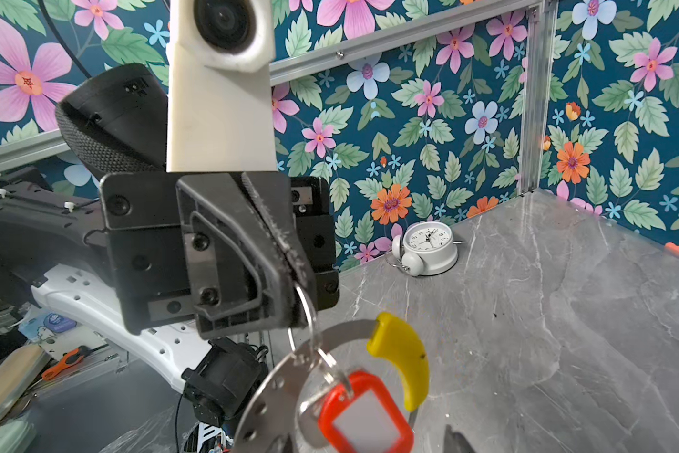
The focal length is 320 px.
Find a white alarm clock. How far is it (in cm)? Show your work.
Position in the image: (426, 252)
Edge pixels: (417, 223), (430, 275)
Size in the image = sqrt((430 - 417)**2 + (275 - 223)**2) = 54 px
Real size ~ 11.8 cm
Depth = focal length * real size / size in the image = 320 * 11.8 / 54 = 69.9 cm
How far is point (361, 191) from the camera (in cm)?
73.3
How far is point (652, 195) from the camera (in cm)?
59.7
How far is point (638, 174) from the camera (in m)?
0.608
